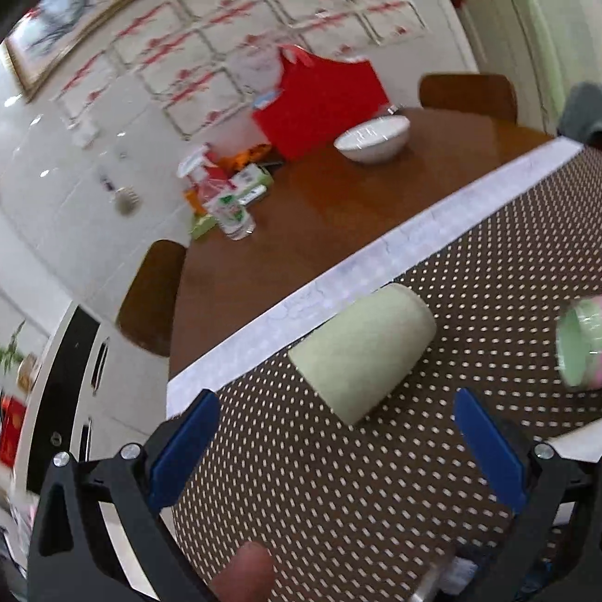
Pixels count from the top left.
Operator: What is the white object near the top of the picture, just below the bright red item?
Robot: A white bowl
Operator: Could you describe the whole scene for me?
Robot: A tilted view shows a brown wooden table partly covered by a dark cloth with pale dots and a white border, with a pale green cup lying on its side in the middle. A white bowl, a spray bottle and a bright red item sit towards the back, near a tiled wall. The gripper's dark jaws with blue pads reach in from the bottom corners.
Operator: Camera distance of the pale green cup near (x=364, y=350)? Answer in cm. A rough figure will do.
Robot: 20 centimeters
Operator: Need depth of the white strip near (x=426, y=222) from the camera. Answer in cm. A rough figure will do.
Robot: 34 centimeters
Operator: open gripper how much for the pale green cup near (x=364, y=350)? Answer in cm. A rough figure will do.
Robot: 7 centimeters
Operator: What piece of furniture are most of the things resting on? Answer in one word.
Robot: Table
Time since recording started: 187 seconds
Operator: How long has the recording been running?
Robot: 187 seconds
